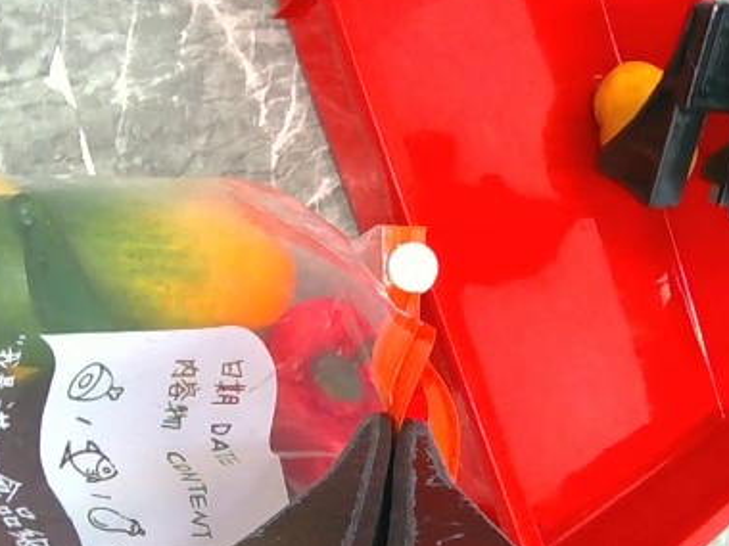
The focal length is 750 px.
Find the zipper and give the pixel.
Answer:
(407,357)

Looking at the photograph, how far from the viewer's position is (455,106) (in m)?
0.47

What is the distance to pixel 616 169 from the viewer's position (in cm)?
43.1

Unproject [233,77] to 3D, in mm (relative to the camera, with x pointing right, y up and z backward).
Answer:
(-67, 100, -405)

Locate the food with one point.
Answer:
(185, 265)

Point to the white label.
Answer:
(156,437)

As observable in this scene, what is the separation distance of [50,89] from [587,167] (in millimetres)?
335

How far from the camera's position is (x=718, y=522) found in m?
0.43

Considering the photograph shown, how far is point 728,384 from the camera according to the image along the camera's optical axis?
1.782ft

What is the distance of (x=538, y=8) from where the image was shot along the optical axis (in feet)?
1.69

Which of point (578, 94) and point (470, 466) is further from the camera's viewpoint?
point (578, 94)

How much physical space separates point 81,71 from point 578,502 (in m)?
0.38

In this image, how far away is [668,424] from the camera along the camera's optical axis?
0.53 meters

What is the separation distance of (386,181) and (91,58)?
15.0 centimetres

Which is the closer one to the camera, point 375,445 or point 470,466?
point 375,445

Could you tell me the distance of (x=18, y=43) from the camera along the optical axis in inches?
14.07

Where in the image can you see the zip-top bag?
(309,294)

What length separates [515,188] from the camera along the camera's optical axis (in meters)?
0.48

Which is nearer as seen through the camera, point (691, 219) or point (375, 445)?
point (375, 445)

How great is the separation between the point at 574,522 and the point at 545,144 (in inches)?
9.84

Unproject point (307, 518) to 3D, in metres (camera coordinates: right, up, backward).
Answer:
(-0.007, -0.030, -0.092)
